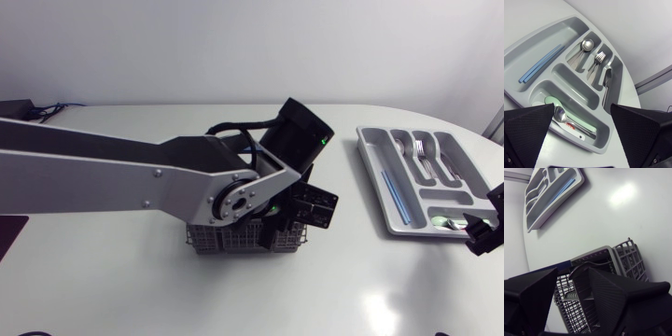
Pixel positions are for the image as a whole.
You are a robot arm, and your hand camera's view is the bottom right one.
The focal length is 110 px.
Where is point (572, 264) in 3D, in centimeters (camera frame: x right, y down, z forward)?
(-2.1, 1.8, 14.9)

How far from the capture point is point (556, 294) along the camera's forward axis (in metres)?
0.19

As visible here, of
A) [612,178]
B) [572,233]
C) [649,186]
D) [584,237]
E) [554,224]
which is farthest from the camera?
[554,224]

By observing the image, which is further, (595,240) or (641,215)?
(595,240)

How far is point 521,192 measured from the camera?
741mm

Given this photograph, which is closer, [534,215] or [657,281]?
[657,281]

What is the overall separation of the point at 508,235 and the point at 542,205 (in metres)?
0.41

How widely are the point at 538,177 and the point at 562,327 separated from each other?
777 mm

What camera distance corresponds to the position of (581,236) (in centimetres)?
29.2

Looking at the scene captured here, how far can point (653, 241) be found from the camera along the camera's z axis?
6.90 inches

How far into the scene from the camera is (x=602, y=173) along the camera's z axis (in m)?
0.22

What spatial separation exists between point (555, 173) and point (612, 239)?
0.35 m

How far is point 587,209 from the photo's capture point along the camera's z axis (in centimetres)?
26.8

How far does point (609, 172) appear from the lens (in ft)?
0.68

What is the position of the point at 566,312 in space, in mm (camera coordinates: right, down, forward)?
(-40, 127, 192)

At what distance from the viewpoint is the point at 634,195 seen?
0.18m

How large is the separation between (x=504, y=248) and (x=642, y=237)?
73.4cm
